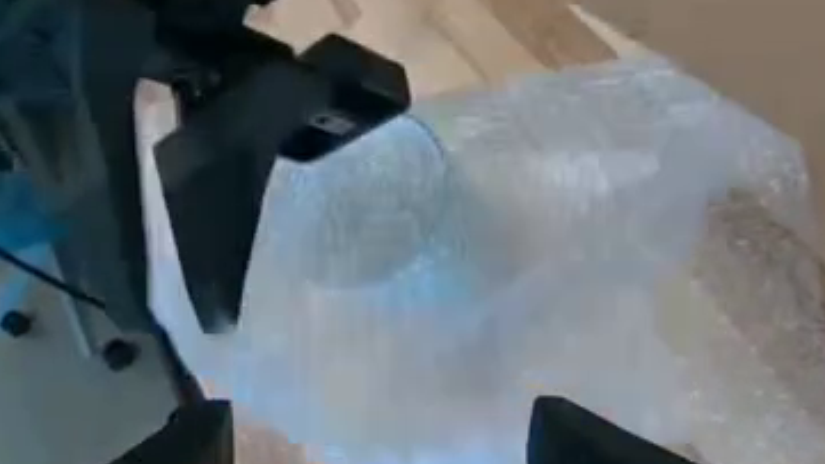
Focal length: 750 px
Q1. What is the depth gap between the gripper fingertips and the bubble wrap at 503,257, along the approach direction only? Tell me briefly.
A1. It's 28.9 centimeters.

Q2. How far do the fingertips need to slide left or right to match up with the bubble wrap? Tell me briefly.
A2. Just about 8.8 centimeters to the right.

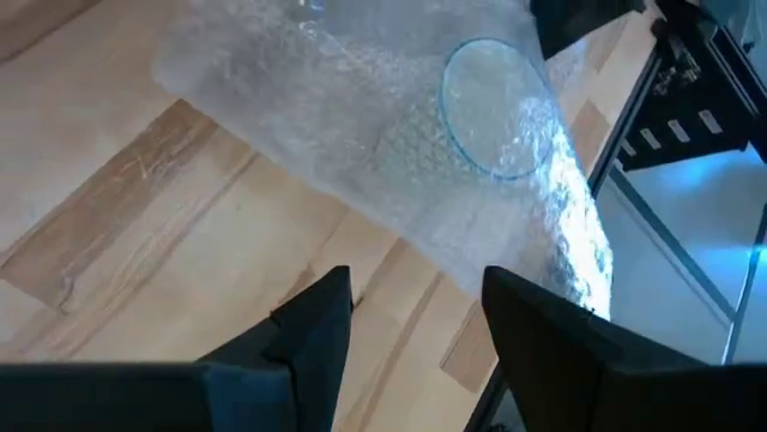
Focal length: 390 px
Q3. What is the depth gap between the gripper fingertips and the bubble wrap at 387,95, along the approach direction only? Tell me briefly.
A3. It's 23.3 centimeters.

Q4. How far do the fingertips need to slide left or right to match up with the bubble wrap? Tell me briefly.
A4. Just about 1.0 centimeters to the left.

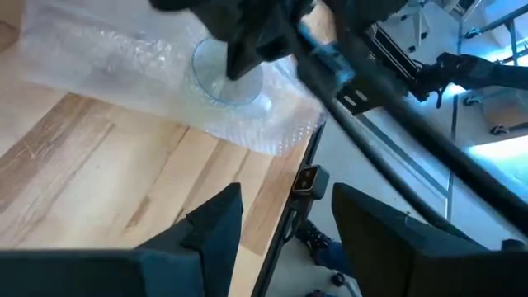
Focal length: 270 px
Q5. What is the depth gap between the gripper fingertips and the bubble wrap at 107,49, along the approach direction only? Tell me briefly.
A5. It's 26.2 centimeters.

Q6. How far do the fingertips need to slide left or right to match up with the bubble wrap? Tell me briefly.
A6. Just about 21.3 centimeters to the left.

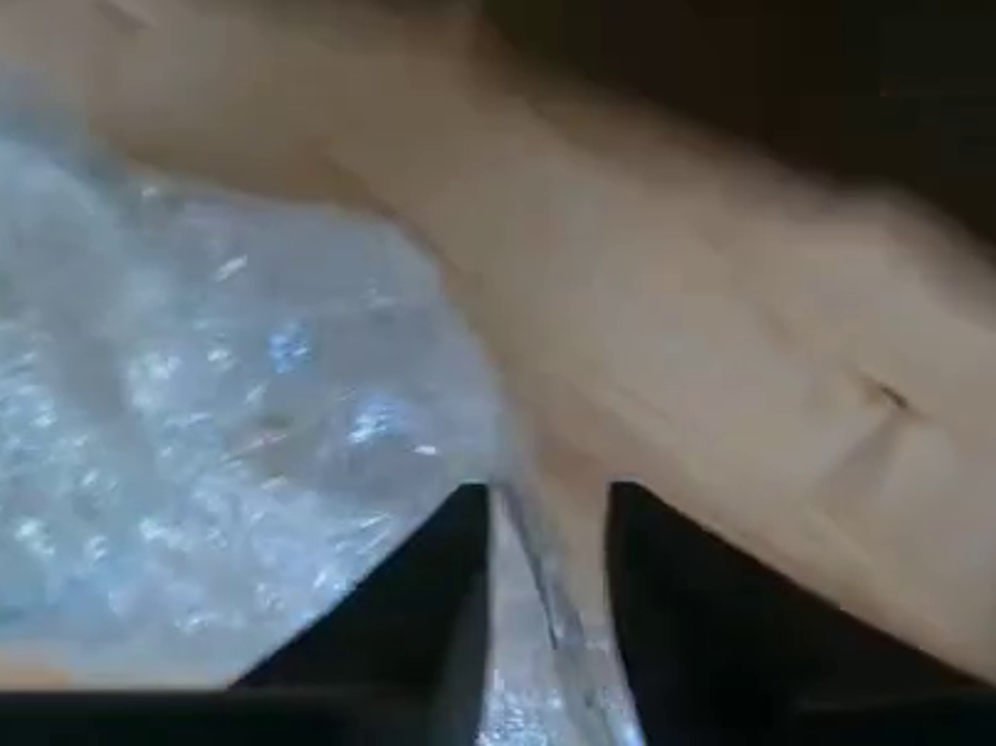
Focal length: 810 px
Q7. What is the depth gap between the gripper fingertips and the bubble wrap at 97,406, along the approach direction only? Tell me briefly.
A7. It's 12.5 centimeters.

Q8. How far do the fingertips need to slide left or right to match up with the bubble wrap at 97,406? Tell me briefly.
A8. Just about 12.5 centimeters to the left.

